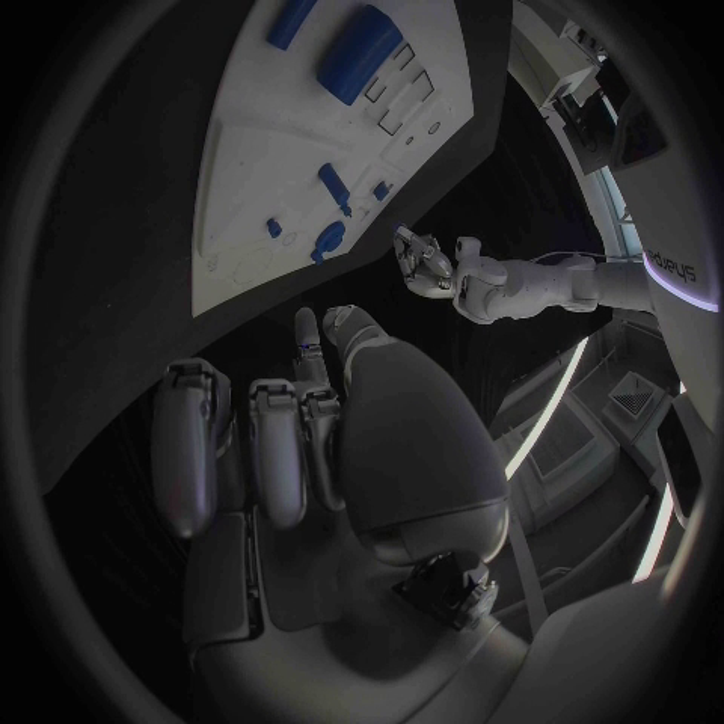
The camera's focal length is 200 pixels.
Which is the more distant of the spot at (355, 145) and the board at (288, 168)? the spot at (355, 145)
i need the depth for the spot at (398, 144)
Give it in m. ~0.213 m
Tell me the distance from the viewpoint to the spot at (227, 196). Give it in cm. ~12.0 cm
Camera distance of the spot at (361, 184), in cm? ~25.5 cm
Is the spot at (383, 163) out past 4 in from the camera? yes
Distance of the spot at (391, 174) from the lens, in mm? ~273 mm
